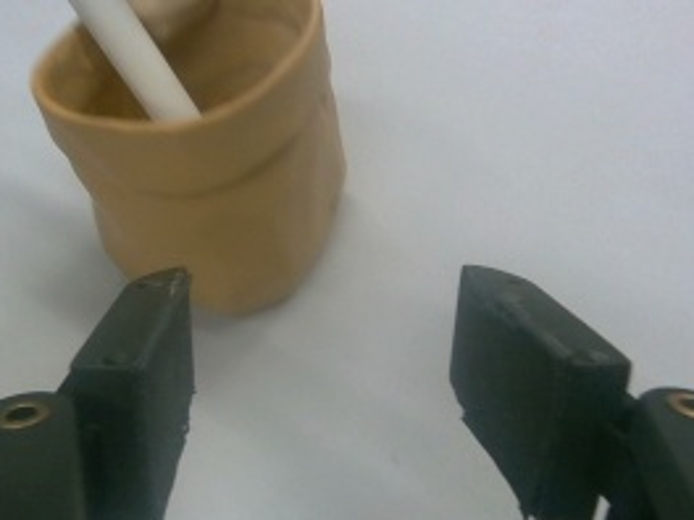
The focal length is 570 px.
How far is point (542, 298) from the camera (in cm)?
9.2
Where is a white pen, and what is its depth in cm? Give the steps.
Position in the image: (135, 59)
Endpoints: (117, 70), (154, 45)
Span in pixels = √((154 - 117)² + (70 - 45)²) = 45 px
Physical span ≈ 1.2 cm
Depth = focal length · physical span / span in pixels = 570 · 1.2 / 45 = 15.2 cm
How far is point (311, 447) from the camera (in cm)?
15.8
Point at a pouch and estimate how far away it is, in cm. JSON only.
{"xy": [211, 172], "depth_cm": 13.1}
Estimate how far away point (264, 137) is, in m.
0.132
